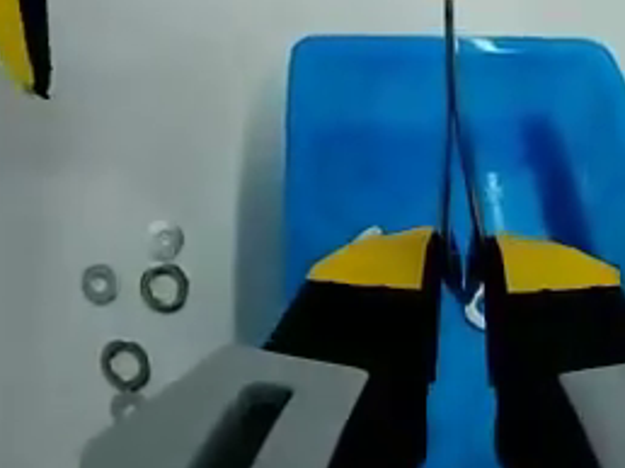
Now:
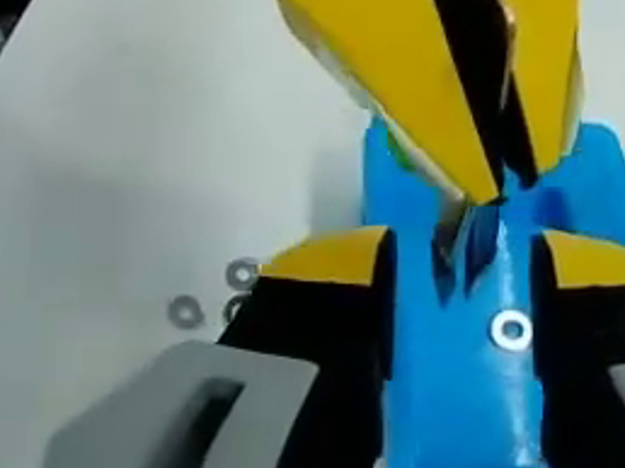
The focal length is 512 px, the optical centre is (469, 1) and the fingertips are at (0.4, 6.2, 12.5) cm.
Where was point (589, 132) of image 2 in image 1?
[580, 48]
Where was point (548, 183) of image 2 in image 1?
[530, 107]
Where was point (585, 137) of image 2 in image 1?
[574, 53]
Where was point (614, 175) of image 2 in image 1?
[614, 100]
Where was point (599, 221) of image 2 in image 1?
[603, 153]
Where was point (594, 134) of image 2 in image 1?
[586, 52]
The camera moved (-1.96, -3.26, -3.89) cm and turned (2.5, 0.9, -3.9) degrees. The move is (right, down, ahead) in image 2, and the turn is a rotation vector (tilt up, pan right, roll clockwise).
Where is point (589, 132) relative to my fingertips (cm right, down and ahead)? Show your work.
In image 1: (580, 48)
Lens distortion: too large to triangulate
Depth by eye: about 24.2 cm
Right of the camera: about 6.0 cm
Down from the camera: about 6.4 cm
Offset = (right, down, depth) - fingertips = (6.0, 6.4, 24.2) - (0.4, 6.2, 12.5) = (5.6, 0.2, 11.7) cm
If I closed now, would that point be between the fingertips? no
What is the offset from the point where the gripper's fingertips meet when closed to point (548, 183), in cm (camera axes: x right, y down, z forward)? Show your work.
In image 1: (530, 107)
Lens distortion: too large to triangulate
Depth by eye: about 26.3 cm
Right of the camera: about 4.3 cm
Down from the camera: about 9.8 cm
Offset = (right, down, depth) - fingertips = (4.3, 9.8, 26.3) - (0.4, 6.2, 12.5) = (3.9, 3.6, 13.8) cm
If I closed now, would that point be between the fingertips? no
